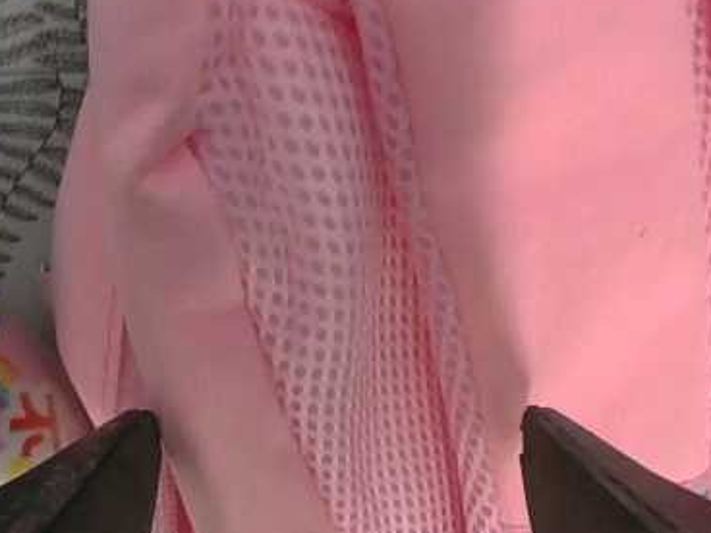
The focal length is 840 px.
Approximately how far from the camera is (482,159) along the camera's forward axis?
0.131m

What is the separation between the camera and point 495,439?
154mm

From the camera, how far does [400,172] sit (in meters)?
0.128

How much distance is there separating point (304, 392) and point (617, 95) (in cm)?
7.0

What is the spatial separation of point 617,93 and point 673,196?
26 mm

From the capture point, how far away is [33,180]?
0.175 meters

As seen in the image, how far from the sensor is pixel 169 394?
12.7cm

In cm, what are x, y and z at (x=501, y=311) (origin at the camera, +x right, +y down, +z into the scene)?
(2.5, 0.8, 14.3)

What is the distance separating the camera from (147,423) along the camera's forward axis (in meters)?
0.137

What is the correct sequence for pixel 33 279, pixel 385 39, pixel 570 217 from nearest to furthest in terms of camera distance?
pixel 385 39 → pixel 570 217 → pixel 33 279

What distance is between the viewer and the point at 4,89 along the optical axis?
16.7cm

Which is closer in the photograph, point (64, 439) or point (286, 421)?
point (286, 421)

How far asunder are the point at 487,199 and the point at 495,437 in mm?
47

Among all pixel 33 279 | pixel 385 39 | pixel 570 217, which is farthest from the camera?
pixel 33 279

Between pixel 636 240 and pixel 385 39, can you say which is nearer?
pixel 385 39

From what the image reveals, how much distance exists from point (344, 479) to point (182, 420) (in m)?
0.032

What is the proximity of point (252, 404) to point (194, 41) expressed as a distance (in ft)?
0.177

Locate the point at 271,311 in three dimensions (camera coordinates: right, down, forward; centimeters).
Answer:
(-1.3, 0.7, 12.5)

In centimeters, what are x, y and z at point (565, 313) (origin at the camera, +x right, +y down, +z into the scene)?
(3.7, 0.9, 14.9)

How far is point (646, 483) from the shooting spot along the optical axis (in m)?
0.104

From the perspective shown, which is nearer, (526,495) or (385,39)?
(385,39)

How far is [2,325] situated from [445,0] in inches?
3.75

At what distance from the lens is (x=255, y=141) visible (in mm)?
116
